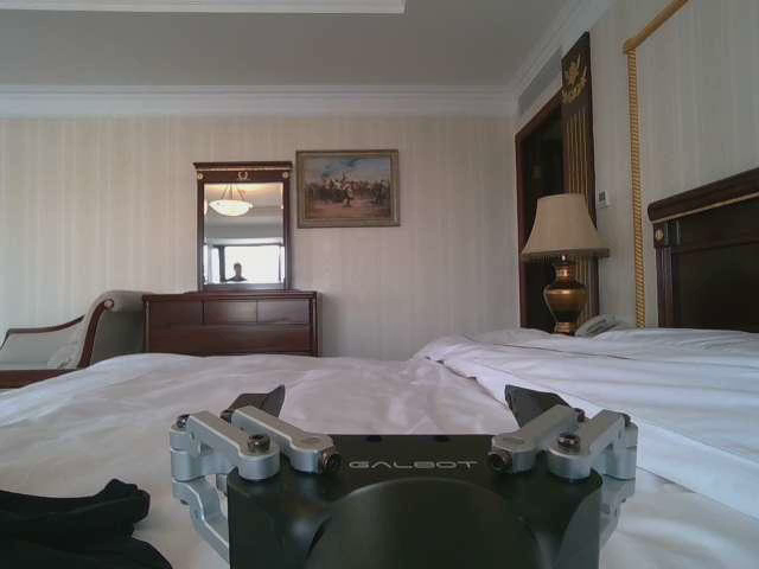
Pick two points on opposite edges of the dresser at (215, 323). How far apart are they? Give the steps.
True span ≈ 111.6 cm
Opposite edges: (145, 323), (317, 323)
Apparent span = 317 - 145 = 172 px
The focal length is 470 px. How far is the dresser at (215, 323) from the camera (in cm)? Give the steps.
Distance = focal length * true span / apparent span = 470 * 111.6 / 172 = 305.0 cm
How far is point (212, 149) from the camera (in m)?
3.53
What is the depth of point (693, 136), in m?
1.76
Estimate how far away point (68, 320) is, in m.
3.41
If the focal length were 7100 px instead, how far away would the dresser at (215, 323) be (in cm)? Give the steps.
Distance = focal length * true span / apparent span = 7100 * 111.6 / 172 = 4606.7 cm
